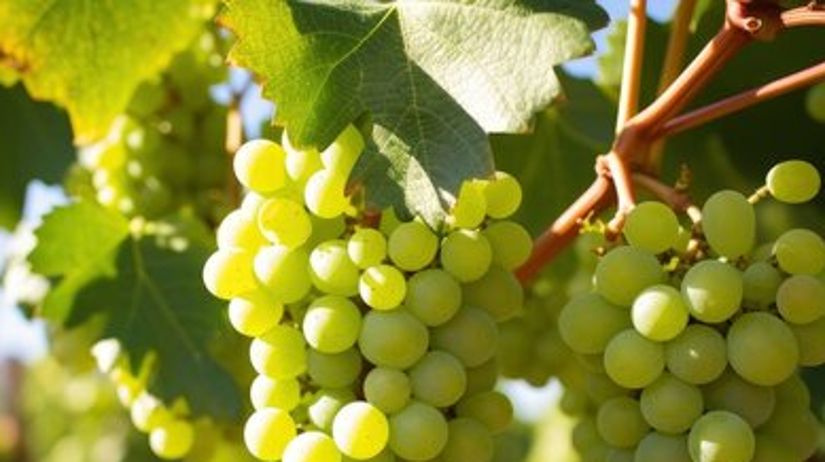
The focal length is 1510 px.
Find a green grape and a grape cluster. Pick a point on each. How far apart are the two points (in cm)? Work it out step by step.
Green grape: pixel (762, 348), depth ≈ 38.6 cm
Grape cluster: pixel (365, 403), depth ≈ 40.6 cm
Offset in the image plane ≈ 10.3 cm
Depth offset = 40.6 - 38.6 = 2.0 cm
Total distance = √(offset in the image plane² + depth offset²) = √(10.3² + 2.0²) = 10.5 cm
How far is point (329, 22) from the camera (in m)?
0.43
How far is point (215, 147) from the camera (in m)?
0.60
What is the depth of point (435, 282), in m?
0.41
